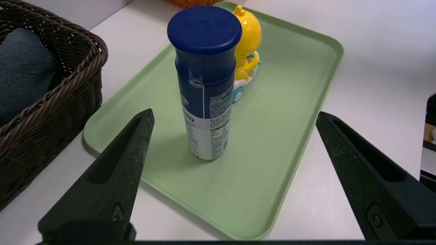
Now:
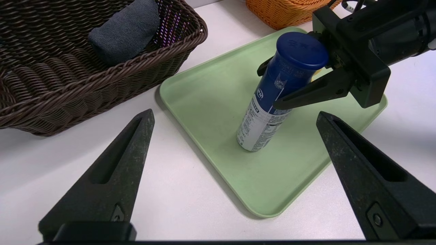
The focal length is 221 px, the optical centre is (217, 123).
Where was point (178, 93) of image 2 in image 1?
[109, 129]
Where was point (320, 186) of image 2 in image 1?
[305, 173]
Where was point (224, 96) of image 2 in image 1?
[165, 111]
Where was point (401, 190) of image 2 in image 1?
on the gripper
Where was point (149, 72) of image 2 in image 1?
[53, 125]
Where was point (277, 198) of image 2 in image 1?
[263, 208]
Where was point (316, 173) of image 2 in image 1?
[296, 159]
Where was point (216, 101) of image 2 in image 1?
[157, 121]
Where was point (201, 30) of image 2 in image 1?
[96, 49]
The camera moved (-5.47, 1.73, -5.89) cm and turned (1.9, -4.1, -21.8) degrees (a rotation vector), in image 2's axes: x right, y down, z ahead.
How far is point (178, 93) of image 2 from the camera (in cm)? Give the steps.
Match in image 1: (109, 129)
Lens distortion: small
Corrected for the turn = (109, 129) rotated by (-1.9, 4.1, 21.8) degrees = (132, 100)
Disparity in x = 132 - 178 = -46 px
Pixels from centre = 132 - 217 = -85 px
Depth = (focal length * move right - pixels from centre * move ahead) / disparity = (221 * (-5.47) - (-85) * (-5.89)) / (-46) = (-1208.87 - 500.65) / (-46) = -1709.52 / (-46) = 37.2 cm
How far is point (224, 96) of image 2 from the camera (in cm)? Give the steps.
Match in image 1: (165, 111)
Lens distortion: small
Corrected for the turn = (165, 111) rotated by (-1.9, 4.1, 21.8) degrees = (188, 103)
Disparity in x = 188 - 224 = -36 px
Pixels from centre = 188 - 217 = -29 px
Depth = (focal length * move right - pixels from centre * move ahead) / disparity = (221 * (-5.47) - (-29) * (-5.89)) / (-36) = (-1208.87 - 170.81) / (-36) = -1379.68 / (-36) = 38.3 cm
